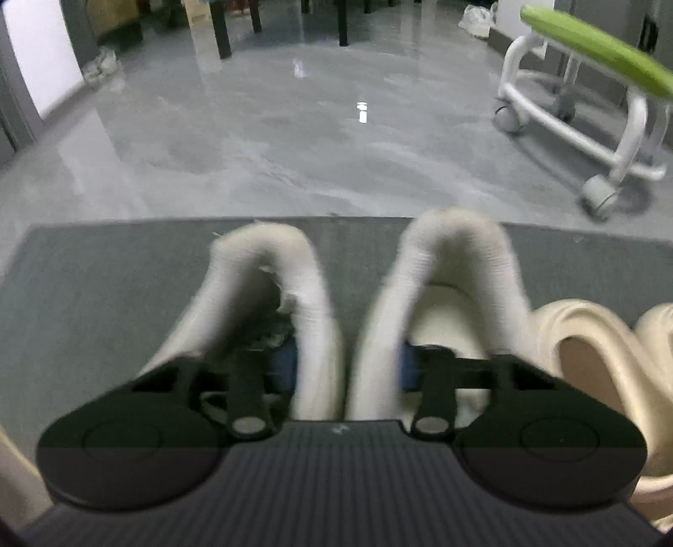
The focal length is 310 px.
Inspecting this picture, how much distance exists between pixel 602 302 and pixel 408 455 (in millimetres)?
359

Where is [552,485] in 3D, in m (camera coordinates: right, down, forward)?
(0.036, 0.036, 0.035)

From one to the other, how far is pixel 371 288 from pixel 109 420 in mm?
256

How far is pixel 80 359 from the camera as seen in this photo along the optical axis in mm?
244

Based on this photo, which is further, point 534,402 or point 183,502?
point 534,402

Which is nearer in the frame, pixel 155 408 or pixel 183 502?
pixel 183 502

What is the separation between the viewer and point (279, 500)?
40 mm

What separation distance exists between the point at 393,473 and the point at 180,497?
37 mm

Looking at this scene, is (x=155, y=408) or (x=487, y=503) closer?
(x=487, y=503)

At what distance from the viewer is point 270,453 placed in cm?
5.0

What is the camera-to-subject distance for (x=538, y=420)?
0.052 m

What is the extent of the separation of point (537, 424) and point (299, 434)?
5.0 centimetres

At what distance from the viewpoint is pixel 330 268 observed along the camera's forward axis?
1.013ft

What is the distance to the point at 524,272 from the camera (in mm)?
296

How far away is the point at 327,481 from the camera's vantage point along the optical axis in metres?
0.044

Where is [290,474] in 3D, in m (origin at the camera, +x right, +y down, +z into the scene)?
(-0.009, 0.034, 0.046)

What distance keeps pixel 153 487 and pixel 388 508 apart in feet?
0.130

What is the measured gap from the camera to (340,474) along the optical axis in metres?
0.046

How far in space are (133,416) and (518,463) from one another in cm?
7.9

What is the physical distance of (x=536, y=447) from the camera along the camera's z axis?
45 mm

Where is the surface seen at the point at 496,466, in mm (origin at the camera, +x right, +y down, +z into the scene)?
(28, 34, 44)
